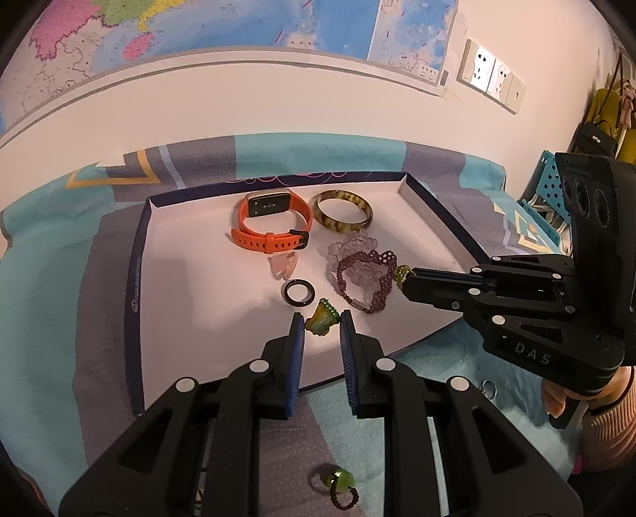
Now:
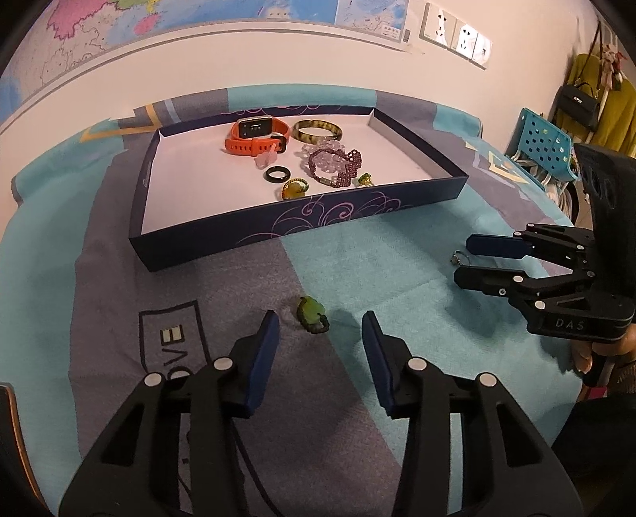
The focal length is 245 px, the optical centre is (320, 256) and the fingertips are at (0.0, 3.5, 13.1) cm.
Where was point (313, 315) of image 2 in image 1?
[344, 488]
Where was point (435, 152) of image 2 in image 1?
[470, 240]
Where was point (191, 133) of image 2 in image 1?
[191, 204]
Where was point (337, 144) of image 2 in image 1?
[369, 241]
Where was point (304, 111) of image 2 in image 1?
[328, 179]
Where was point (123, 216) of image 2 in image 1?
[115, 341]
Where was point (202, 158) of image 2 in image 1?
[204, 248]
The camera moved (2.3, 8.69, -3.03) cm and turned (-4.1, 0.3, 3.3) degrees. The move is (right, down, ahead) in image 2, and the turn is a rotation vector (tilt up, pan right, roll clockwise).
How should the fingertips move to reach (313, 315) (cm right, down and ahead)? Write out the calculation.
Same point in image 1: (344, 488)
Lens distortion: too large to triangulate
Depth by eye ~ 12.6 cm
Right of the camera = (x - centre x) * depth / focal length = (313 - 320) * 12.6 / 245 = -0.4 cm
Down from the camera = (y - centre y) * depth / focal length = (315 - 256) * 12.6 / 245 = 3.0 cm
Offset = (right, down, depth) - fingertips = (-0.4, 3.0, 12.6) - (0.0, 3.5, 13.1) = (-0.4, -0.5, -0.5) cm
Between the fingers? yes
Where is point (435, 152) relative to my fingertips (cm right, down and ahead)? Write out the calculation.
Same point in image 1: (470, 240)
Lens distortion: too large to triangulate
Depth by eye ~ 24.5 cm
Right of the camera ~ 13.4 cm
Down from the camera ~ -12.1 cm
Offset = (right, down, depth) - fingertips = (13.4, -12.1, 24.5) - (0.0, 3.5, 13.1) = (13.4, -15.6, 11.4) cm
Between the fingers? no
